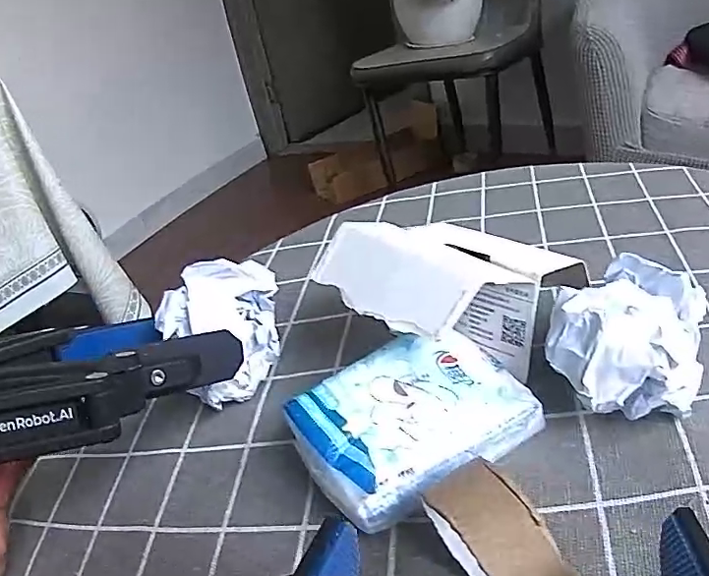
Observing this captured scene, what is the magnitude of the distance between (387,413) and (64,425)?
0.340 ft

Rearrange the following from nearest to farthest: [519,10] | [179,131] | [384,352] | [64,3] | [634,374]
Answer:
[634,374]
[384,352]
[519,10]
[64,3]
[179,131]

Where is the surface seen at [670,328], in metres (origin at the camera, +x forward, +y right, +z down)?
(0.177, 0.102, 0.012)

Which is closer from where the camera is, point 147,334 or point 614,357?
point 614,357

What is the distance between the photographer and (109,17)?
1.904m

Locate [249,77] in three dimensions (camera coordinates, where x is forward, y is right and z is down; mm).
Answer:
(2432, -476, -883)

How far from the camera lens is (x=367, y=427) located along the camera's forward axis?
18.9cm

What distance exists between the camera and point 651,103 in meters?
0.898

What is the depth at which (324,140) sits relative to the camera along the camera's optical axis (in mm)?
2534

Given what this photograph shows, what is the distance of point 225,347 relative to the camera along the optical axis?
0.733ft

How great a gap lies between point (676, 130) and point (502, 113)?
36.47 inches

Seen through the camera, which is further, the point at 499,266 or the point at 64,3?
the point at 64,3

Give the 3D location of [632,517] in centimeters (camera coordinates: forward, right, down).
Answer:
(15.5, 8.0, 6.8)

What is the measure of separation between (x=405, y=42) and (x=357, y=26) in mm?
1323

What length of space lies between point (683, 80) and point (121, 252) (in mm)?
1882

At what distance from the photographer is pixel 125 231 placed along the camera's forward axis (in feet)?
6.993

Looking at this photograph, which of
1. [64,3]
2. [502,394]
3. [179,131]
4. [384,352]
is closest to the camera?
[502,394]

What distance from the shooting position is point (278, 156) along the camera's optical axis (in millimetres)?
2529

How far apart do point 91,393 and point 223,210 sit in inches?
80.32

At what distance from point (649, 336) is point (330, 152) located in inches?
88.73

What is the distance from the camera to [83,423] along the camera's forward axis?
167 millimetres

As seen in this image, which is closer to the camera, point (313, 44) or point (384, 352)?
point (384, 352)

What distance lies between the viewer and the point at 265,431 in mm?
242
